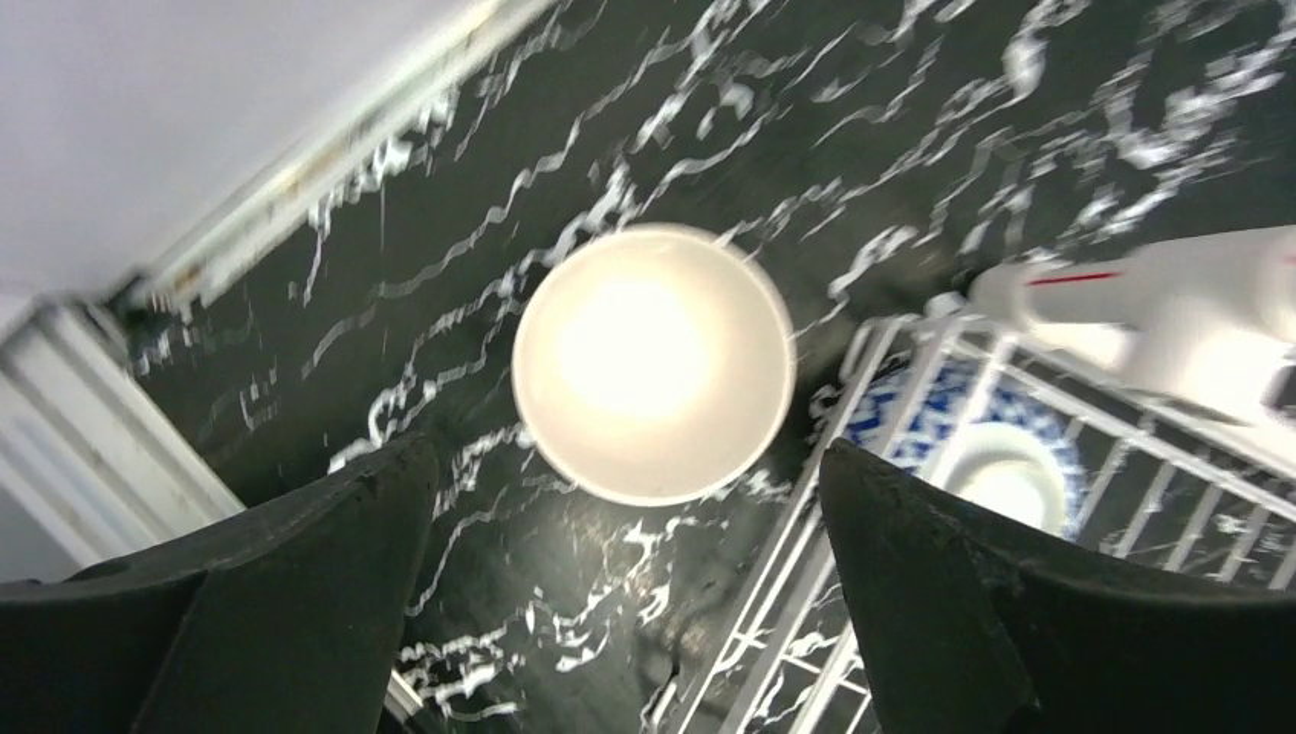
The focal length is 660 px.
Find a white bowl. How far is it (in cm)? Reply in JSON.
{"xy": [654, 352], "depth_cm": 32.4}
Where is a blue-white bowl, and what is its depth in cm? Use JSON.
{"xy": [1014, 409], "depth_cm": 27.6}
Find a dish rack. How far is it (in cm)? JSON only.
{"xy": [1189, 503], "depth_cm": 36.8}
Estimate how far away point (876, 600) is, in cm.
11.6
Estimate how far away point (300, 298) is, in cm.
34.4
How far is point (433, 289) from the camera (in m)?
0.345
